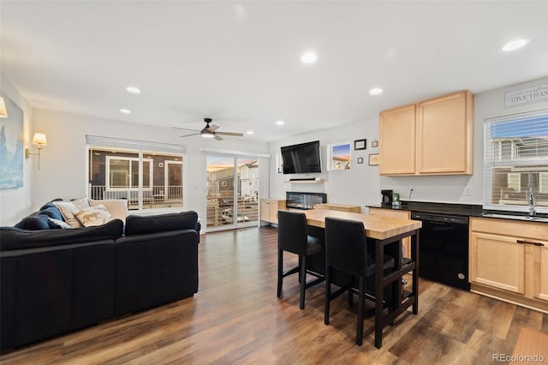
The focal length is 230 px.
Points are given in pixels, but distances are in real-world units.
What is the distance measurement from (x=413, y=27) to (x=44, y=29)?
3049 mm

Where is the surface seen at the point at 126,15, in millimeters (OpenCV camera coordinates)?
(-1132, -1276, 1798)

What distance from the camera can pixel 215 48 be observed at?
2236 millimetres

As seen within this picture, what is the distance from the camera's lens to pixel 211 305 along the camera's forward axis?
2.52 metres

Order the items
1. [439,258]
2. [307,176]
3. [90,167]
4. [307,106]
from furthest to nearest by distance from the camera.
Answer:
[307,176]
[90,167]
[307,106]
[439,258]

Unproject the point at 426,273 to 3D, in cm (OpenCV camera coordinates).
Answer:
(207, 124, 319)

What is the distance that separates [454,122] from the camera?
3234 mm

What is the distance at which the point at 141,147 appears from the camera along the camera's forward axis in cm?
523

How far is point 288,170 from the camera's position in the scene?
20.8ft

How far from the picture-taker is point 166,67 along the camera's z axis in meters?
2.60

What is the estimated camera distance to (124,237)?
231 centimetres

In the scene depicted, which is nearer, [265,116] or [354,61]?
[354,61]

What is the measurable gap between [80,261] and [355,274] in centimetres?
235

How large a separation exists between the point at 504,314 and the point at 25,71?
587 centimetres

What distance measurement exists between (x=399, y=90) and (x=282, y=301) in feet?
10.1

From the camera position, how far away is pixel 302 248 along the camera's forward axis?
95.7 inches

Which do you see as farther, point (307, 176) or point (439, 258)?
point (307, 176)

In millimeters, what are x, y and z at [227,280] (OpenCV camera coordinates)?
(-627, 1317, 3152)

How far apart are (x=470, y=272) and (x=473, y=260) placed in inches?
6.5

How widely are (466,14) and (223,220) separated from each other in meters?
6.14

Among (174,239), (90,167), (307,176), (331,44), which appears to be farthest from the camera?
(307,176)

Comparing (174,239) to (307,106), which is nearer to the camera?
(174,239)

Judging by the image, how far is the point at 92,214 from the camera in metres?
3.40
